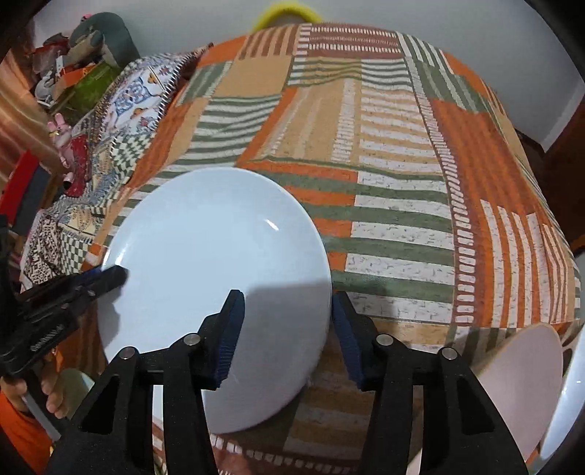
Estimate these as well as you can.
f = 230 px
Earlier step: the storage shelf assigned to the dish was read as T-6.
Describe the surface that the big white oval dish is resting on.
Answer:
It is resting on a patchwork-style cloth with stripes and other patterns.
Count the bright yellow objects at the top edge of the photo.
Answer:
One
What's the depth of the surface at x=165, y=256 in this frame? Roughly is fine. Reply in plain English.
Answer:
The camera is 6 in from the surface at x=165, y=256.
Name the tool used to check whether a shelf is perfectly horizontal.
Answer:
A spirit level
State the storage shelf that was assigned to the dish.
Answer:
T-6
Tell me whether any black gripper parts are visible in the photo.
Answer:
Yes, black gripper parts are visible.
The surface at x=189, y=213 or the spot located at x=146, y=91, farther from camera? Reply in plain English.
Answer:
The spot located at x=146, y=91 is farther.
